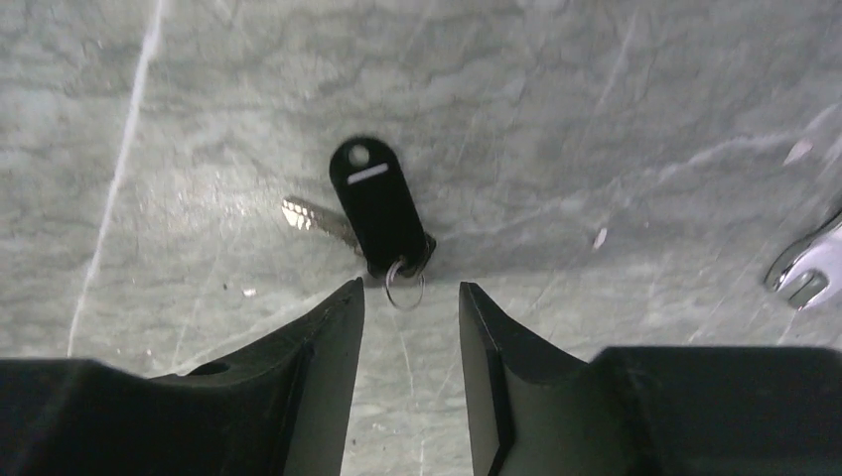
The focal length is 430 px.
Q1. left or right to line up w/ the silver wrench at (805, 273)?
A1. right

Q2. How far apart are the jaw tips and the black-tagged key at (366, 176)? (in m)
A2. 0.042

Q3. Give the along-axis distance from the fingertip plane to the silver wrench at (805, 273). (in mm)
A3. 22

